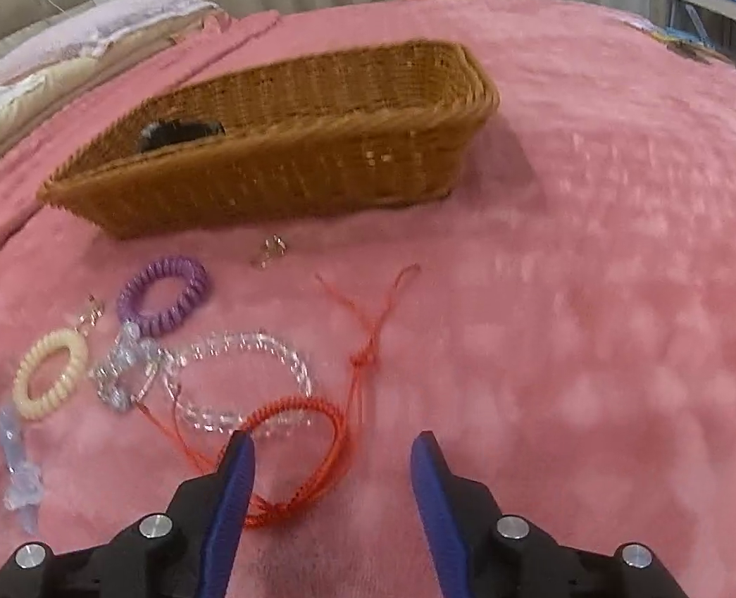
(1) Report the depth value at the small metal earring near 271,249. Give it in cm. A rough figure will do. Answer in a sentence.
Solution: The camera sees the small metal earring near 271,249 at a depth of 22 centimetres.
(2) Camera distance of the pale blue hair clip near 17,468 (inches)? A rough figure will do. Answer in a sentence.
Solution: The distance between the lens and the pale blue hair clip near 17,468 is 5 inches.
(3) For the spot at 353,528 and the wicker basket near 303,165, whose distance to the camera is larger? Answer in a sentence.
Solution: Out of the spot at 353,528 and the wicker basket near 303,165, the one further from the camera is the wicker basket near 303,165.
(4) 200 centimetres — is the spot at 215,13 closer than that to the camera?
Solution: Yes.
